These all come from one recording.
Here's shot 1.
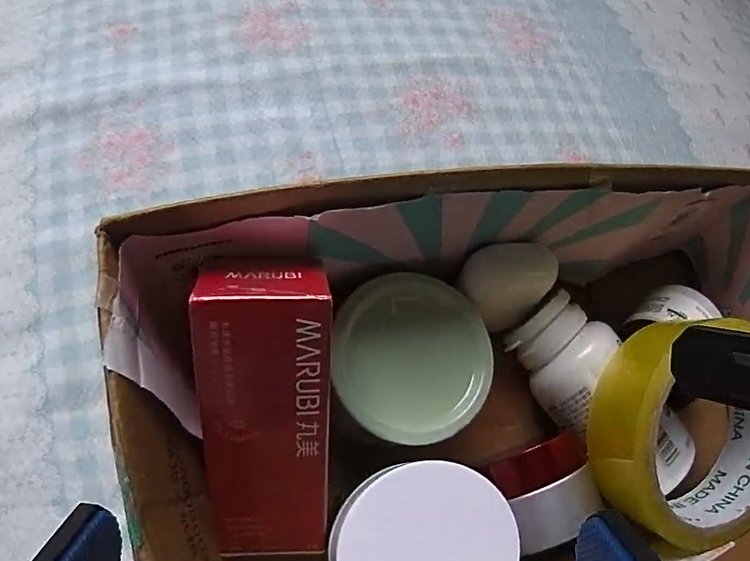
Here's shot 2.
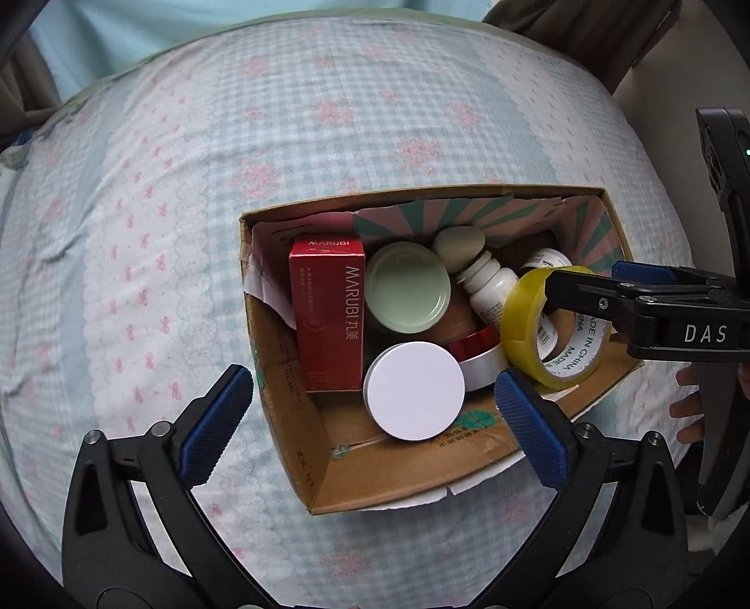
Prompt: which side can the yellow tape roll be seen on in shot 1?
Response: right

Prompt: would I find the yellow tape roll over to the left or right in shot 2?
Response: right

